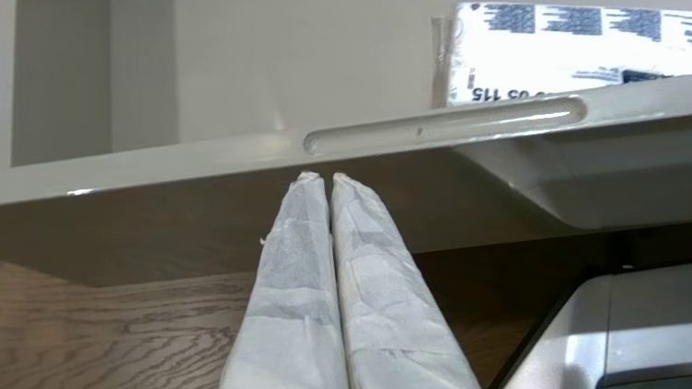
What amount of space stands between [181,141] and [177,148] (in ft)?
0.739

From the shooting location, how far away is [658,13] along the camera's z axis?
472 millimetres

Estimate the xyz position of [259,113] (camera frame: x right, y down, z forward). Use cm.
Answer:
(-7.5, -6.8, 50.2)

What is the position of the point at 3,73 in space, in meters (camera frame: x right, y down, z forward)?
(-0.264, -0.094, 0.435)

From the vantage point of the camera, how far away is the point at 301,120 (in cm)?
49.8

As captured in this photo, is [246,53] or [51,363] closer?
[246,53]

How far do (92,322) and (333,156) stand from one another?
2.356 feet

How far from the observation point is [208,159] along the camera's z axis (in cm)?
28.5

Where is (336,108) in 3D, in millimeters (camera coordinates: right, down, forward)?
(-10, -71, 500)

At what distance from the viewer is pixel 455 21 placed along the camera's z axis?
1.602ft

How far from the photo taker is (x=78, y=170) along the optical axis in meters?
0.287

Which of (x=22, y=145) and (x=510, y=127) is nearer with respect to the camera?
(x=510, y=127)

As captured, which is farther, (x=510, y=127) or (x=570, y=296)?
(x=570, y=296)

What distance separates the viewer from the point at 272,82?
0.510 meters

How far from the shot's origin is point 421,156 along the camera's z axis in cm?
29.5

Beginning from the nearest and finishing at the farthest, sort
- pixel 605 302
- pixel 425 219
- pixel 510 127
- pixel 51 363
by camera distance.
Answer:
pixel 510 127 → pixel 425 219 → pixel 605 302 → pixel 51 363

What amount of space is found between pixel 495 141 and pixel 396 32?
25.6 cm

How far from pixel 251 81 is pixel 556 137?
0.291 metres

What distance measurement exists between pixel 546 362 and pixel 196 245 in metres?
0.382

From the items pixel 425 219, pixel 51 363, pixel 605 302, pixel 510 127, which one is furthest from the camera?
pixel 51 363

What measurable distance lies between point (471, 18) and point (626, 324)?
33.8 centimetres

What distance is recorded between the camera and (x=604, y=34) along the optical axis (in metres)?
0.468

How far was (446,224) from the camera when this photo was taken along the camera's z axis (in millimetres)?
415
